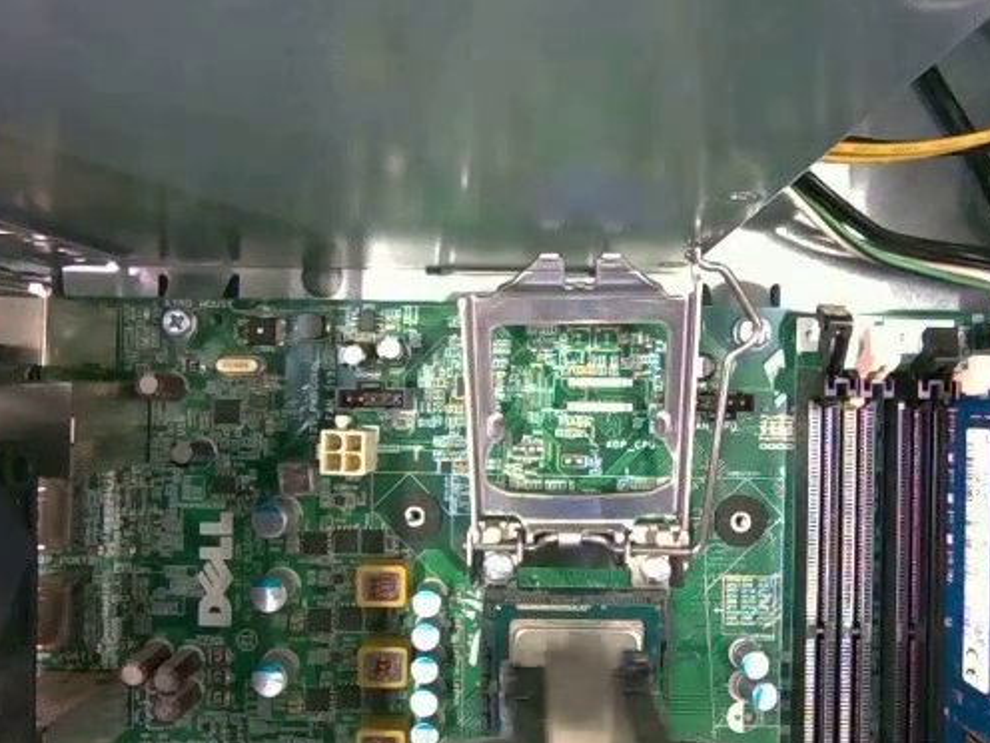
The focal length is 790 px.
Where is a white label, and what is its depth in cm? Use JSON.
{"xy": [979, 510], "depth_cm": 16.2}
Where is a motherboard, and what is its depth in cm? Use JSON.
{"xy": [300, 590], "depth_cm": 18.3}
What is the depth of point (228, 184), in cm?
11.5
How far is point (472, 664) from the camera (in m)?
0.181
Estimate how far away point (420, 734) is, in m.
0.174
